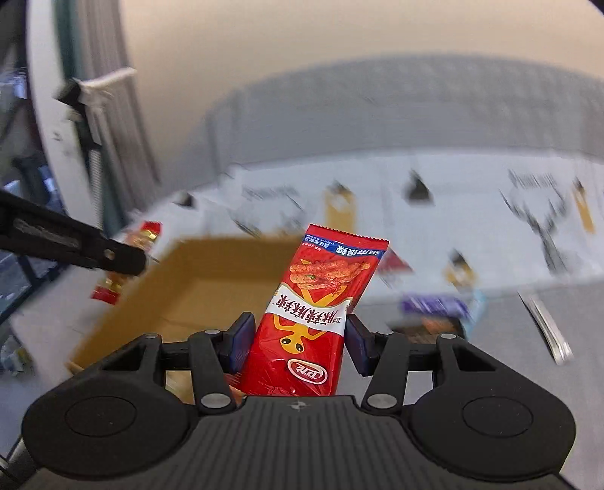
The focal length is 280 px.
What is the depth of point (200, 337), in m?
0.091
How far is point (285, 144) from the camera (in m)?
0.614
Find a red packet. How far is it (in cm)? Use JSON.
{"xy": [294, 358], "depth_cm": 12.0}
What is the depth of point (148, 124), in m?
0.947
